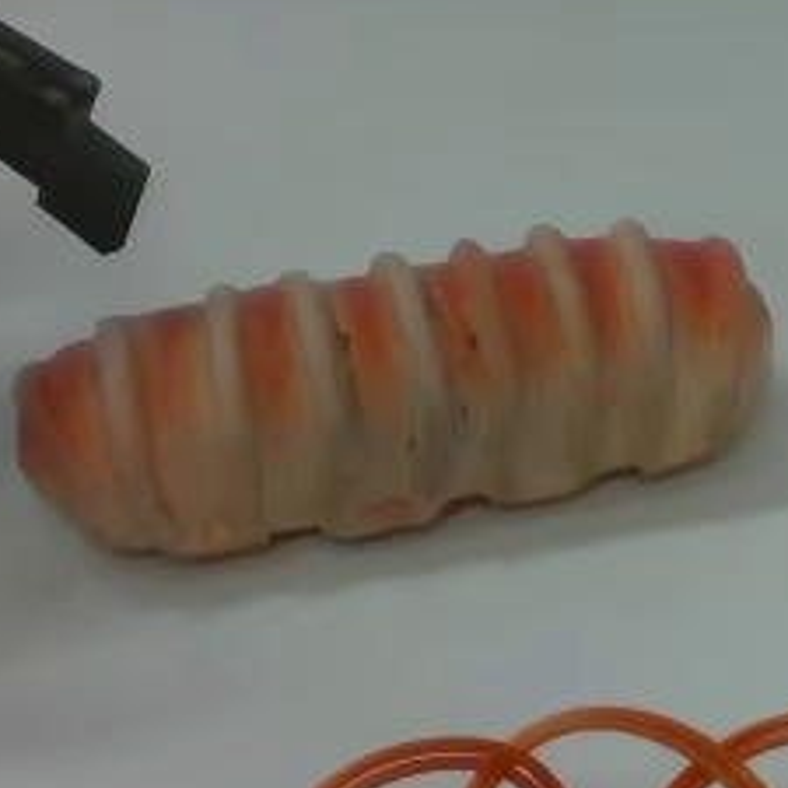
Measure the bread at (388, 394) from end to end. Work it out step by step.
Real size ~ 14.5 cm
Edge pixels: (21, 467), (771, 320)
Size in pixels = sqrt((771 - 21)**2 + (467 - 320)**2) = 764 px
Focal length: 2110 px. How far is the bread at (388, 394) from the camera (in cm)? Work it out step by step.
Distance = focal length * real size / size in pixels = 2110 * 14.5 / 764 = 40.0 cm
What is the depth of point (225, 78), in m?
0.628
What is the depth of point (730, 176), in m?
0.547
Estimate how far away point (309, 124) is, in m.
0.591
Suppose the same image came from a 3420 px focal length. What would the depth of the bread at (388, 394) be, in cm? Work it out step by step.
Distance = focal length * real size / size in pixels = 3420 * 14.5 / 764 = 64.9 cm
